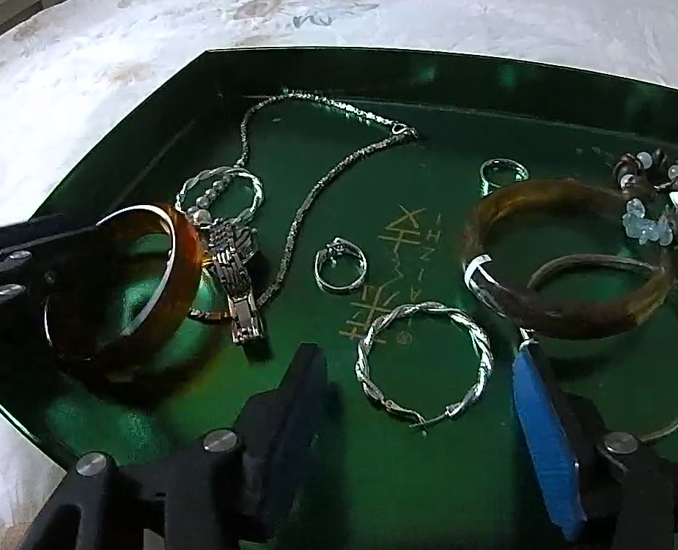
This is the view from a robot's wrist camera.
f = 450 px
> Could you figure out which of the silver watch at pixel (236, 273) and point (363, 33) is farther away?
point (363, 33)
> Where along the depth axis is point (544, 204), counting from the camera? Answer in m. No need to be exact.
roughly 0.16m
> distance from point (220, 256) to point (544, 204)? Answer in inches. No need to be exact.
roughly 5in
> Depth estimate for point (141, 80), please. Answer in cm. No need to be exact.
roughly 32cm
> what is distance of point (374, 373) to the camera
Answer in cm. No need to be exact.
roughly 13cm
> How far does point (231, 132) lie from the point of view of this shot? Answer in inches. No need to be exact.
roughly 9in
